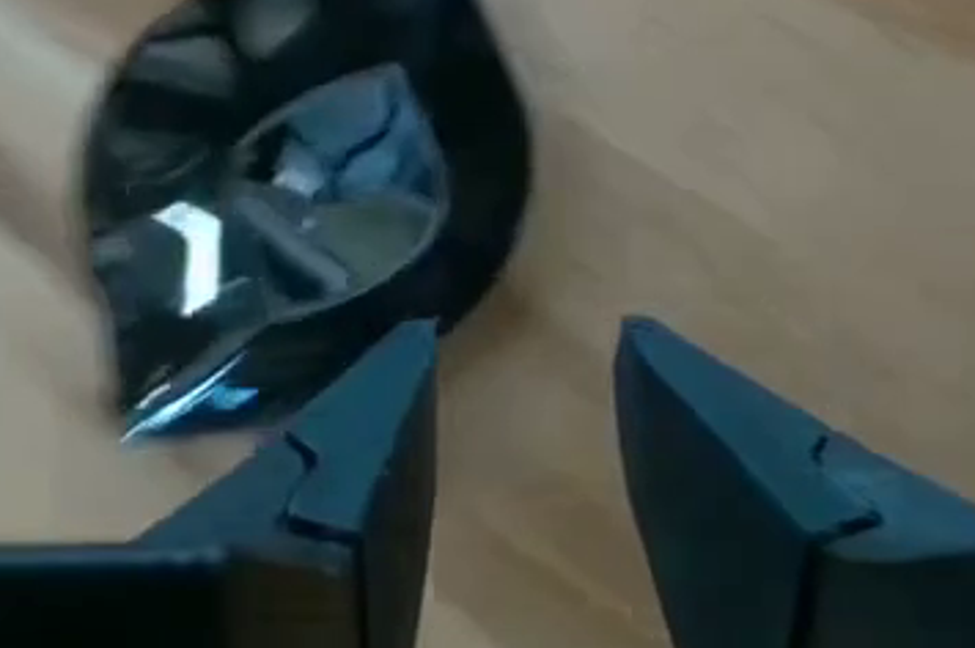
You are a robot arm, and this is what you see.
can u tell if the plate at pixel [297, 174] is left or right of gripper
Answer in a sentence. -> In the photo, the plate at pixel [297, 174] is found to the left of the gripper.
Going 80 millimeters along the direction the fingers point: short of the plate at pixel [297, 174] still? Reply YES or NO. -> NO
